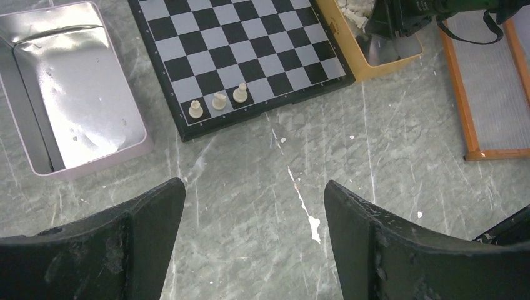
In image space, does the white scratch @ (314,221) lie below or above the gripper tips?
Below.
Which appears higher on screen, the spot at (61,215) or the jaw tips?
The jaw tips.
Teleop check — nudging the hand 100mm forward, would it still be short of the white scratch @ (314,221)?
No.
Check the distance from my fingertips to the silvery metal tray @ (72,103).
310mm.
